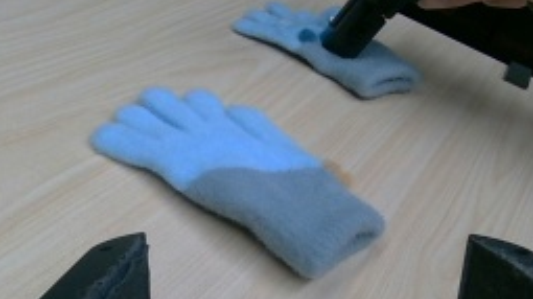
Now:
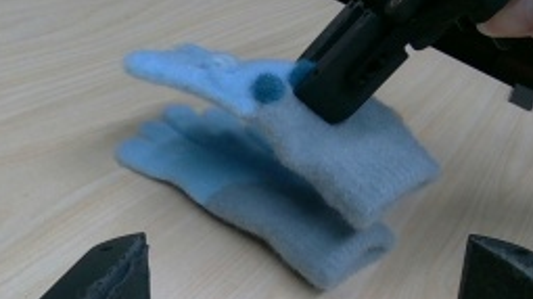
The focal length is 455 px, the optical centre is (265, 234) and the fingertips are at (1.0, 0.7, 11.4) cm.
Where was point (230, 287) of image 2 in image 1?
[212, 278]
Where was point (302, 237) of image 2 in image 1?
[286, 224]
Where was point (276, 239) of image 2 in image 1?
[260, 227]
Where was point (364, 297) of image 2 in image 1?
[353, 286]
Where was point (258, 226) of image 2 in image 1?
[240, 214]
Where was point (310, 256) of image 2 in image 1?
[295, 243]
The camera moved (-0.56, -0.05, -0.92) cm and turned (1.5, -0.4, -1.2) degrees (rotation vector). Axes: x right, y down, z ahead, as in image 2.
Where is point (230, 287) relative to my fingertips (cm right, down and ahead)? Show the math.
Match in image 1: (212, 278)
Lens distortion: small
Corrected for the turn = (212, 278) rotated by (-1.5, 0.4, 1.2) degrees = (214, 289)
Parallax in x = 214 - 230 = -16 px
Pixels from centre = 214 - 265 = -51 px
Depth = (focal length × move right - pixels from centre × move ahead) / parallax = (455 × (-0.56) - (-51) × (-0.92)) / (-16) = (-254.8 - 46.92) / (-16) = -301.72 / (-16) = 18.9 cm
Right of the camera = (x - centre x) × depth / focal length = (230 - 265) × 18.9 / 455 = -1.5 cm
Down from the camera = (y - centre y) × depth / focal length = (287 - 234) × 18.9 / 455 = 2.2 cm
Offset = (right, down, depth) - fingertips = (-1.5, 2.2, 18.9) - (1.0, 0.7, 11.4) = (-2.5, 1.5, 7.5) cm
Is that point where the fingertips would close? no
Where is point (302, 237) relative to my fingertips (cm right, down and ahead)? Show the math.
Match in image 1: (286, 224)
Lens distortion: small
Corrected for the turn = (286, 224) rotated by (-1.5, 0.4, 1.2) degrees = (289, 236)
Parallax in x = 289 - 302 = -13 px
Pixels from centre = 289 - 265 = 24 px
Depth = (focal length × move right - pixels from centre × move ahead) / parallax = (455 × (-0.56) - 24 × (-0.92)) / (-13) = (-254.8 - (-22.08)) / (-13) = -232.72 / (-13) = 17.9 cm
Right of the camera = (x - centre x) × depth / focal length = (302 - 265) × 17.9 / 455 = 1.5 cm
Down from the camera = (y - centre y) × depth / focal length = (237 - 234) × 17.9 / 455 = 0.1 cm
Offset = (right, down, depth) - fingertips = (1.5, 0.1, 17.9) - (1.0, 0.7, 11.4) = (0.5, -0.6, 6.5) cm
Is that point where the fingertips would close? no
